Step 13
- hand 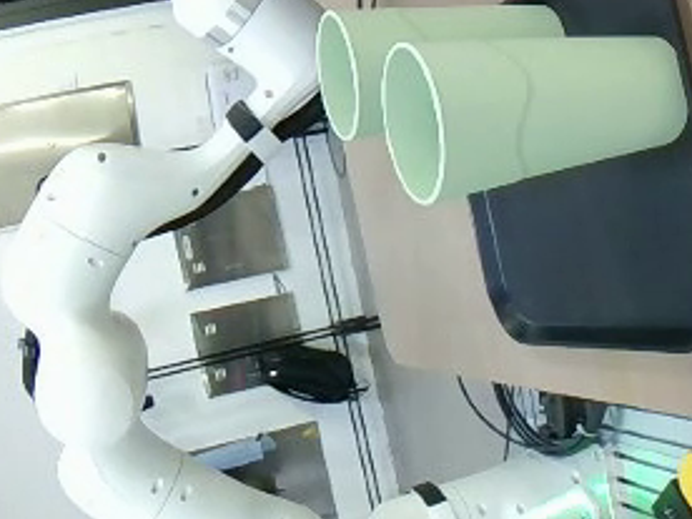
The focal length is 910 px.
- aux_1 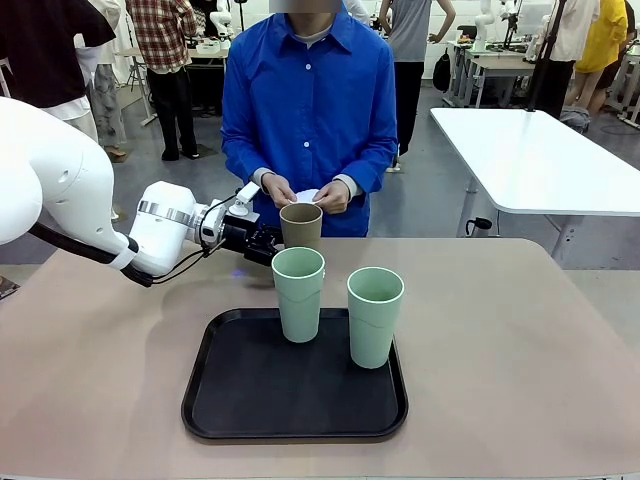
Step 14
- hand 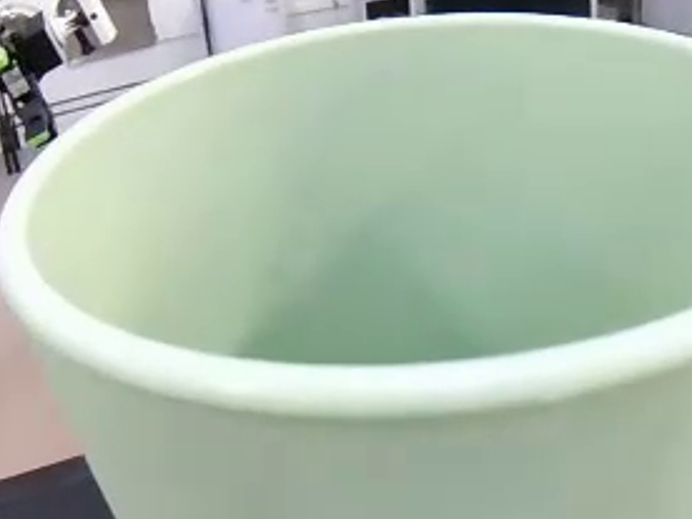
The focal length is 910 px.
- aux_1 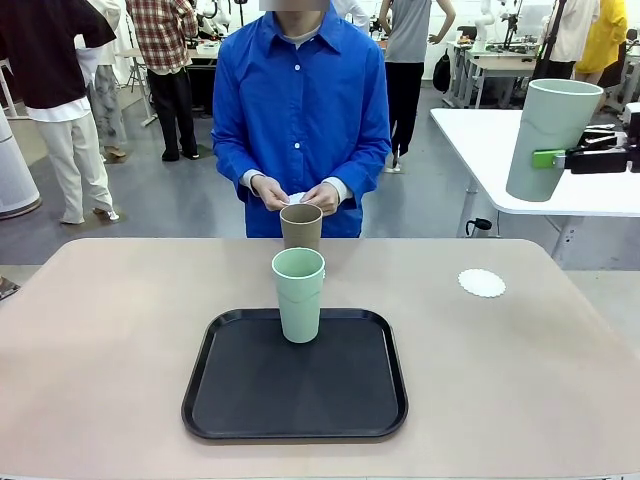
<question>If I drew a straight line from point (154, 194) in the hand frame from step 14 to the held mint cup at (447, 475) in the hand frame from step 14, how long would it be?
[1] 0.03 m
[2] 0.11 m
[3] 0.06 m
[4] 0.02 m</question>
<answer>[3] 0.06 m</answer>
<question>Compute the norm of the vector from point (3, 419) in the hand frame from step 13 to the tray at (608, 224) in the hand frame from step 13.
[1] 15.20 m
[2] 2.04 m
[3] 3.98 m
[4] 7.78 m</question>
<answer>[3] 3.98 m</answer>
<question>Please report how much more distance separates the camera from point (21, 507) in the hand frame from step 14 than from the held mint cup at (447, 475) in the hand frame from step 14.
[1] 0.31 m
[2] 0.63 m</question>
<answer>[2] 0.63 m</answer>
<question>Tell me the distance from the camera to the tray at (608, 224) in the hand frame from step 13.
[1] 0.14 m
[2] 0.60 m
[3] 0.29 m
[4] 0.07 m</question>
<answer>[2] 0.60 m</answer>
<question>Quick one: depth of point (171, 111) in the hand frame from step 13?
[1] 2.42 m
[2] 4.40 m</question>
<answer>[2] 4.40 m</answer>
